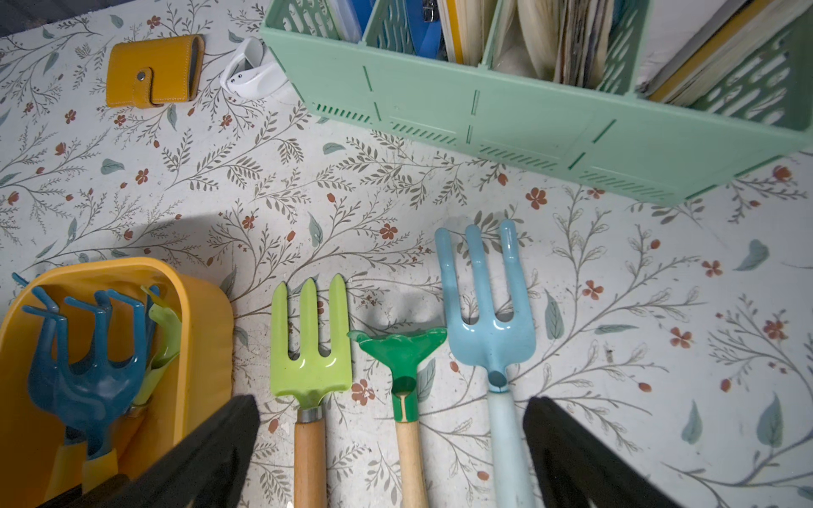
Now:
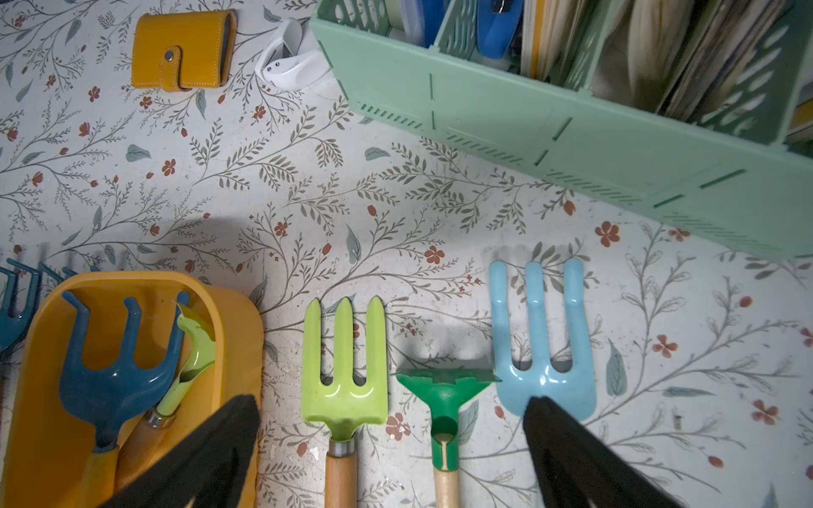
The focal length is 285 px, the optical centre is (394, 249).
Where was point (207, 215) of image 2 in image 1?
[179, 216]
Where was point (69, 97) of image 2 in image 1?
[46, 121]
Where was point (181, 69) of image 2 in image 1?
[152, 87]
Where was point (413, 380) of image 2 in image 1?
[374, 347]
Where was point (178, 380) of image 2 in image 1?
[149, 368]
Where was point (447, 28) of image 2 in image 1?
[374, 26]
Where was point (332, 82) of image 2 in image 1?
[291, 89]
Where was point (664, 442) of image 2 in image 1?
[600, 375]
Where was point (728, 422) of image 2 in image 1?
[651, 350]
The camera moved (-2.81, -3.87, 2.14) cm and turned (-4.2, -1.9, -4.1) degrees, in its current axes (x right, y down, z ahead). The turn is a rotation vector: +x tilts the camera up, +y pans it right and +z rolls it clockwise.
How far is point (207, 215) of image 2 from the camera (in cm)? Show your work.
Same point in image 1: (179, 216)
Lens distortion: small
With the camera's turn undone = (179, 216) rotated by (4.2, 1.9, 4.1) degrees = (194, 181)
Parallax in y = 181 - 215 = -34 px
Pixels from centre = 181 - 249 = -68 px
Depth = (focal length * move down - pixels from centre * move ahead) / parallax = (285 * (-3.87) - (-68) * 2.14) / (-34) = (-1102.95 - (-145.52)) / (-34) = -957.43 / (-34) = 28.2 cm
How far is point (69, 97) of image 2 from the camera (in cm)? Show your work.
Same point in image 1: (46, 121)
Lens distortion: small, but non-square pixels can throw off triangulation
Estimated depth: about 33.3 cm
